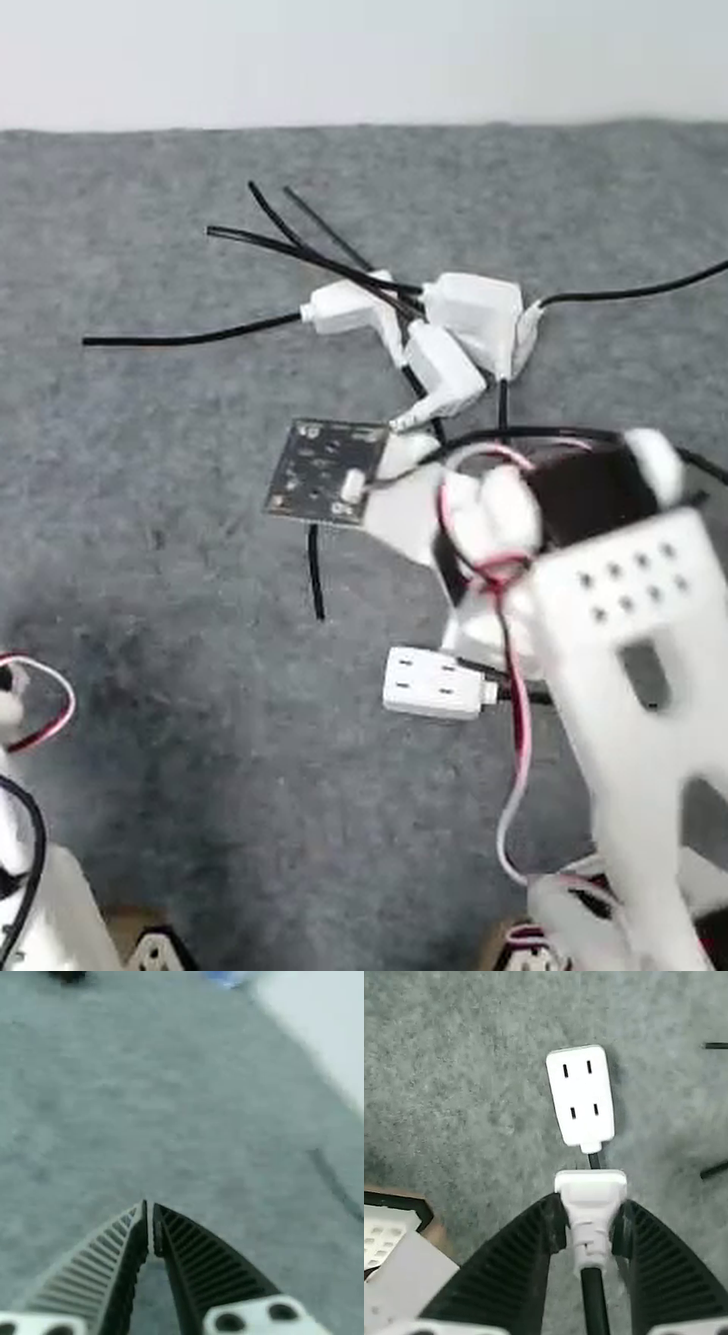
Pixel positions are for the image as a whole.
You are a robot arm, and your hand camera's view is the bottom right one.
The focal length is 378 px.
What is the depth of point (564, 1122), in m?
0.202
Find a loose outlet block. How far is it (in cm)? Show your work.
Pixel: (579, 1095)
Edge pixels: (573, 1047), (590, 1153)
Span in pixels = sqrt((590 - 573)^2 + (1153 - 1047)^2) = 107 px
Real span ≈ 5.9 cm
Depth = focal length * real span / span in pixels = 378 * 5.9 / 107 = 20.8 cm
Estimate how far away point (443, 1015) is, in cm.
19.9
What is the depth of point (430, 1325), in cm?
7.3
